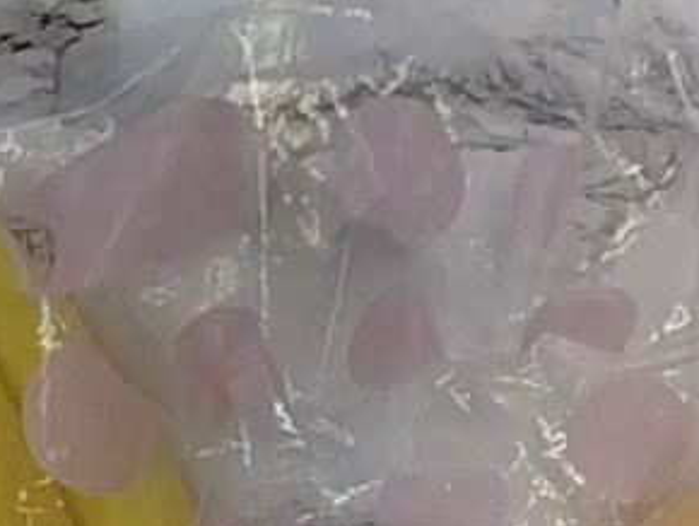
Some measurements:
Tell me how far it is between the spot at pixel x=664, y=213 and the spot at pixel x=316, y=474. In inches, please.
Approx. 4 inches
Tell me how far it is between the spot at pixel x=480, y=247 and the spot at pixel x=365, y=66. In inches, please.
Approx. 2 inches
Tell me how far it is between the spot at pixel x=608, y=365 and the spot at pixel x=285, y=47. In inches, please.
Approx. 4 inches
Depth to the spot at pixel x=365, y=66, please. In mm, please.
Approx. 195 millimeters
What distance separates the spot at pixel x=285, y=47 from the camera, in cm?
Approx. 19 centimeters
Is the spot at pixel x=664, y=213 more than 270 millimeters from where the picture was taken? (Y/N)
N
